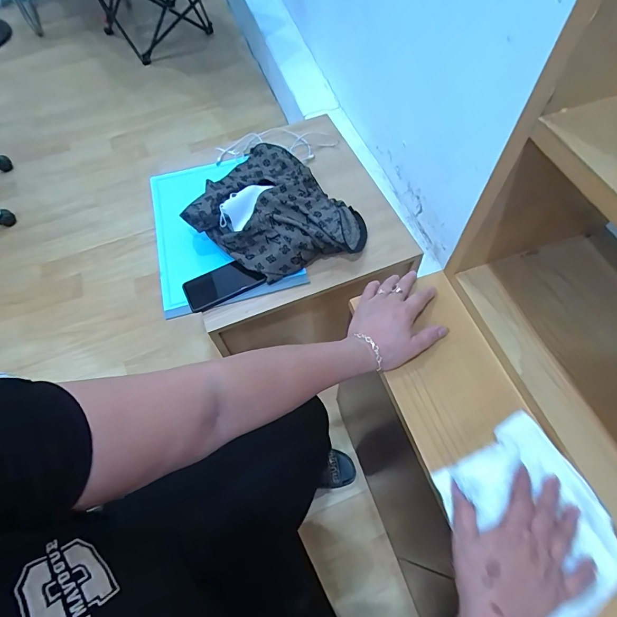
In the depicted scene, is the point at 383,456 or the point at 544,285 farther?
the point at 383,456

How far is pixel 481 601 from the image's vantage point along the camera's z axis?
33.0cm

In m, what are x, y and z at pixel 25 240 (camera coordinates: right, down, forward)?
(-0.976, -0.234, 1.340)

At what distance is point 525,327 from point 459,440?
0.18 metres

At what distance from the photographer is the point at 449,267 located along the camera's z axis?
21.01 inches

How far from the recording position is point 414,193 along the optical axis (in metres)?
1.12

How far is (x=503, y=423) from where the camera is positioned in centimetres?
44.5

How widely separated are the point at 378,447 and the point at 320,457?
488 mm

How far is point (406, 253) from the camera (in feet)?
2.73

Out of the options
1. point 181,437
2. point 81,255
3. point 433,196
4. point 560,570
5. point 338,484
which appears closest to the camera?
point 181,437

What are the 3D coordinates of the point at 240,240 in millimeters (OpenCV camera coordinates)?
(-138, -138, 788)

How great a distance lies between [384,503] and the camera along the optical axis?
94.6cm

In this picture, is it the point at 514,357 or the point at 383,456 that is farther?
the point at 383,456

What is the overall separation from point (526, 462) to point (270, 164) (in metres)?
0.80

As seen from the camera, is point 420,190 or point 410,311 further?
point 420,190

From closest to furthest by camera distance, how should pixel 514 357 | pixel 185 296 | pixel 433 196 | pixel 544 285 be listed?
pixel 514 357 → pixel 544 285 → pixel 185 296 → pixel 433 196

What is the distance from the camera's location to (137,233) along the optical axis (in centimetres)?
139.9

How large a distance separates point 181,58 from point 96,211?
3.350 feet

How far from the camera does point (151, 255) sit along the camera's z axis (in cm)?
136.6

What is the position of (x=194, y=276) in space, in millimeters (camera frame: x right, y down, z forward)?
(-241, -68, 819)

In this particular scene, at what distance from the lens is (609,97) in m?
0.34

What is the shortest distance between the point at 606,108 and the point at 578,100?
2.6 cm

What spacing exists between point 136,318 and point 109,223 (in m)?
0.41
